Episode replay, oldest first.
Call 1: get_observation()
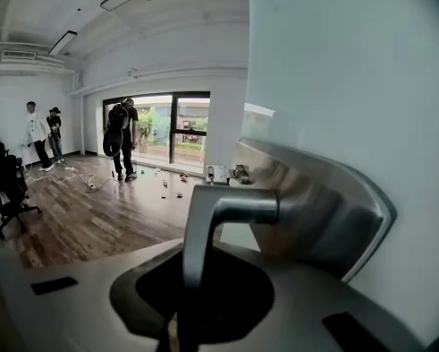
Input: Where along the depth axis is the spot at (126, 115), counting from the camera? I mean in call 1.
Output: I'd estimate 1.64 m.
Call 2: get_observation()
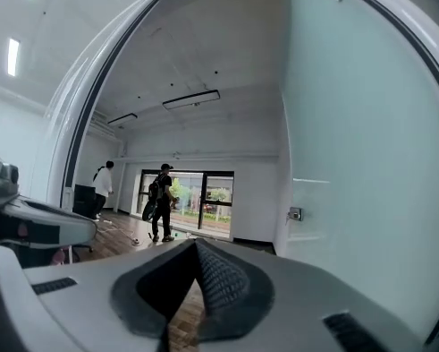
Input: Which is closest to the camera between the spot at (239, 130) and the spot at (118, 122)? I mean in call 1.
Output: That's the spot at (118, 122).
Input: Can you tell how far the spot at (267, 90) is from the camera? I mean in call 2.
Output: That's 2.57 m.
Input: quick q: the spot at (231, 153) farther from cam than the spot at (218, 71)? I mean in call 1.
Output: yes
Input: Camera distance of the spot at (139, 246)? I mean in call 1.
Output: Its depth is about 1.04 m.
